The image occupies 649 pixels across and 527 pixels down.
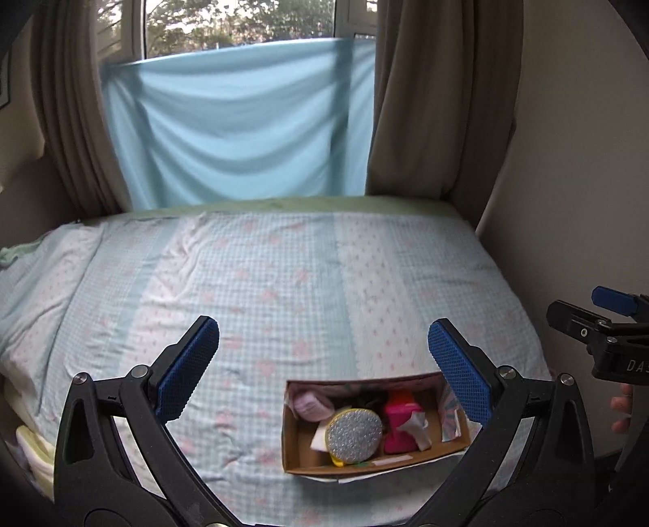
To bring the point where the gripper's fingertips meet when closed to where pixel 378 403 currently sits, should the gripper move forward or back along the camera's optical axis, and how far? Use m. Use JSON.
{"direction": "forward", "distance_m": 0.251}

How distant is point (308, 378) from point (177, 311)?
37.6 centimetres

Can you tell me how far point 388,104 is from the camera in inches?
29.19

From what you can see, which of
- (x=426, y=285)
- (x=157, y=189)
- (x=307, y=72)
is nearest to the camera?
(x=426, y=285)

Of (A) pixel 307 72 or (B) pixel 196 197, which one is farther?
(B) pixel 196 197

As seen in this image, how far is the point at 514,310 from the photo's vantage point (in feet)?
1.901

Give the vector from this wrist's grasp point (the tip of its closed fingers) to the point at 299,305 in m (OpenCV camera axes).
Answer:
(-0.062, 0.102, 0.473)

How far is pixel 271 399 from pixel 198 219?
658 mm

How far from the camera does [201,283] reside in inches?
24.75

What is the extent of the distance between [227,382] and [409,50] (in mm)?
1060

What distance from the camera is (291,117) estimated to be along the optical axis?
0.925 metres

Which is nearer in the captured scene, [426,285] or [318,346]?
[318,346]

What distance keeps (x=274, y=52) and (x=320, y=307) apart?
934 mm

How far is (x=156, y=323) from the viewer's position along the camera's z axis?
0.523 m

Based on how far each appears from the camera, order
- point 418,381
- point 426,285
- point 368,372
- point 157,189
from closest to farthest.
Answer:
point 418,381, point 368,372, point 426,285, point 157,189

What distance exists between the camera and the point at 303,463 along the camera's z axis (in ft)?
1.081

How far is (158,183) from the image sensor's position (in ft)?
3.292

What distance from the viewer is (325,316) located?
586 millimetres

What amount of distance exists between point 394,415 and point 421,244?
557 millimetres

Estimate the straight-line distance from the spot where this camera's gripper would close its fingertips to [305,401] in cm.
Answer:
33.9

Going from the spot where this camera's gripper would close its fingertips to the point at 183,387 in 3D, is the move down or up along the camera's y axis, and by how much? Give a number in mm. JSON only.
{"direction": "down", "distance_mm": 17}

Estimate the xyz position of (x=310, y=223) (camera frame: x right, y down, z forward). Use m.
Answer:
(-0.049, -0.090, 0.825)

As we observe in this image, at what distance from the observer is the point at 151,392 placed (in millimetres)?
58

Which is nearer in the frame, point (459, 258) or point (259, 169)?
point (459, 258)

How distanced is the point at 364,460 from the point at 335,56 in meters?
1.227

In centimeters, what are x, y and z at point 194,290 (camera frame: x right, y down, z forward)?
(-35.4, 10.8, 61.2)

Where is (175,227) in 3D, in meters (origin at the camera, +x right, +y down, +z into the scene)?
(-0.541, -0.083, 0.787)
